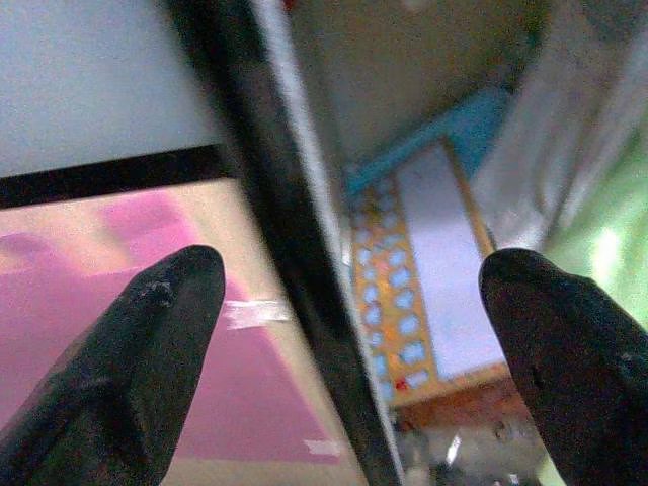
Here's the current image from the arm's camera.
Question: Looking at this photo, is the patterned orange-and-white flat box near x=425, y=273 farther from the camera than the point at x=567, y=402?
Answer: yep

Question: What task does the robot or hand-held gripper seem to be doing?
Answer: The task isn't clear, but the open gripper seems to be moving near a dark-edged panel or door with nothing plainly held.

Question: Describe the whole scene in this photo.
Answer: A blurry, tilted view shows two dark gripper fingers reaching in from the lower left and right sides. A dark bar with a pale edge runs diagonally through the middle, with pink sheets on a pale surface to its left. To its right is a cluttered area with a patterned orange-and-white flat item, something teal, and shiny clear and green material.

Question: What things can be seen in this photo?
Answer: Two dark gripper fingers, a dark bar with a pale edge, pink sheets held with tape, a patterned orange-and-white flat item, something teal, and some clear and green plastic-like material.

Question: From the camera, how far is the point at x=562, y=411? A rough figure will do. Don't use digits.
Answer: seventy millimetres

